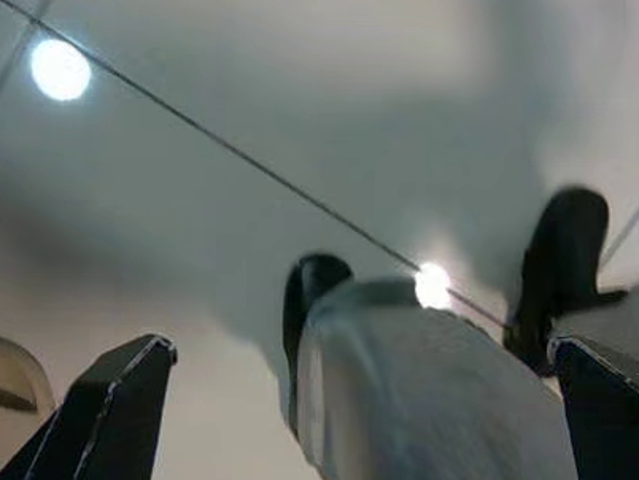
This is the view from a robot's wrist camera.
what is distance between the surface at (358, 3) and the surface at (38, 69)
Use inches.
Approx. 10.9 inches

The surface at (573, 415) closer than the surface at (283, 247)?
Yep

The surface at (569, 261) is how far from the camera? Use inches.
Approx. 23.0 inches

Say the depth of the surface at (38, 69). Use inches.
Approx. 21.7 inches

